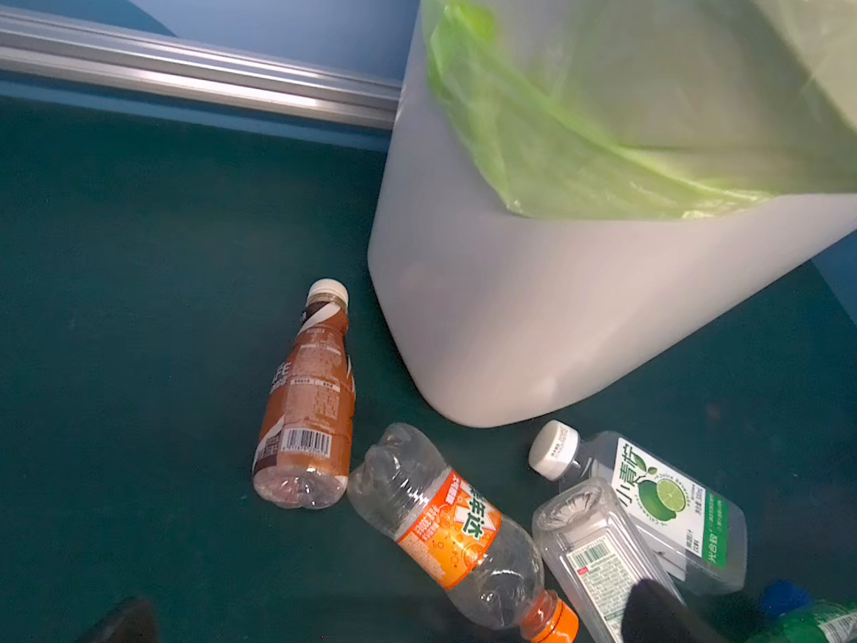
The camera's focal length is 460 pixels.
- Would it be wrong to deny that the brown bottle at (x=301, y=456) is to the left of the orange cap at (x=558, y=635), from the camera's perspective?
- Yes
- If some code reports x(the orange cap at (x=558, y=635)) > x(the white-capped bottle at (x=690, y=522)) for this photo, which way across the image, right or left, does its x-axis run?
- Left
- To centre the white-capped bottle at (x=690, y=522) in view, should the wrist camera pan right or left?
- Right
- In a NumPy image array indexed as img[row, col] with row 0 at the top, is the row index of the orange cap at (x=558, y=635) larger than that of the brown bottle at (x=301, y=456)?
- Yes
